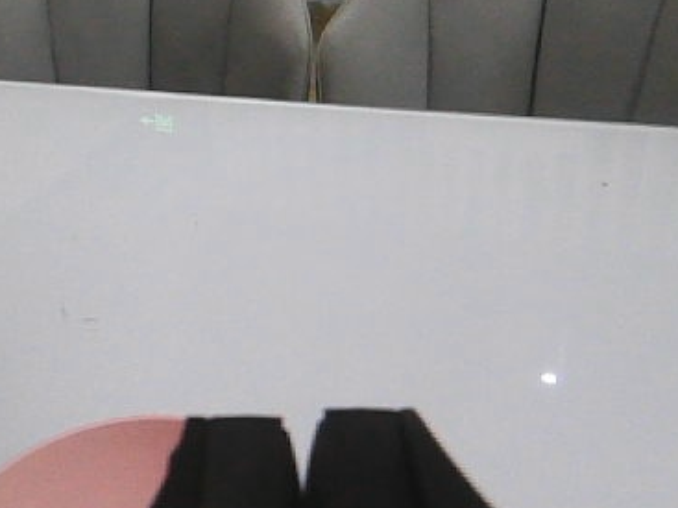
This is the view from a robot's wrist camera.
[INFO] lens-to-point at (346,375) distance: 51.2cm.
[INFO] range to the point at (568,85): 111.2cm.
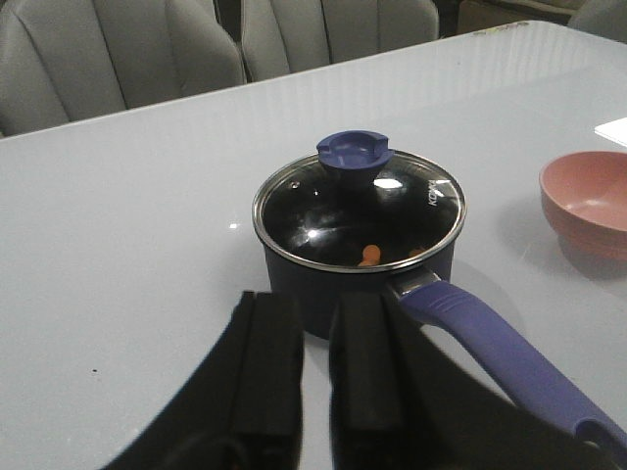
[INFO] lens-to-point at (287,138) distance: 69.6cm.
[INFO] range to the point at (402,434): 7.8cm.
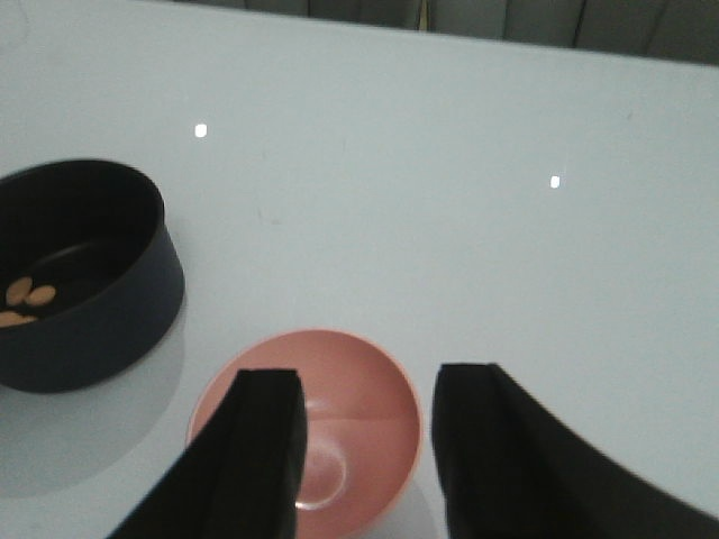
[INFO] lens-to-point at (561,241) distance: 49.8cm.
[INFO] range to the point at (393,33): 79.7cm.
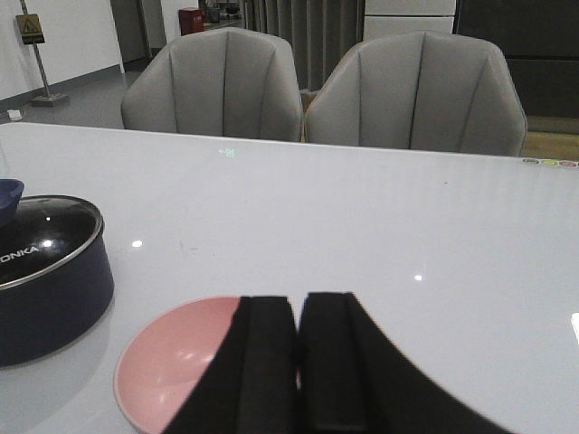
[INFO] lens-to-point at (442,90) distance: 105.6cm.
[INFO] range to the point at (120,367): 32.8cm.
